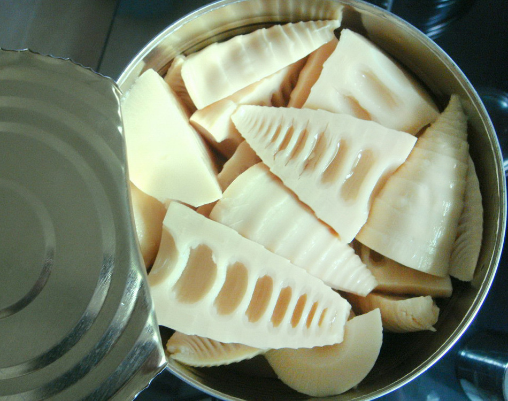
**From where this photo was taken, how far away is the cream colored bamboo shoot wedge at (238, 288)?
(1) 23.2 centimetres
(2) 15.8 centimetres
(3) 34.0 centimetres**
1

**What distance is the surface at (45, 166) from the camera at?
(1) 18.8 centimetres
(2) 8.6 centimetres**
1

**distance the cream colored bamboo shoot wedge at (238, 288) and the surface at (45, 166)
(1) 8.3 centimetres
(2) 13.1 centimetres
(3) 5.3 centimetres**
1

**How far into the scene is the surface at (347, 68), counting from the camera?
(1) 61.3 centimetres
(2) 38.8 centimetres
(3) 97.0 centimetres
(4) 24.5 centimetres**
4

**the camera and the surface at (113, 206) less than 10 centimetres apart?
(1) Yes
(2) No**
2

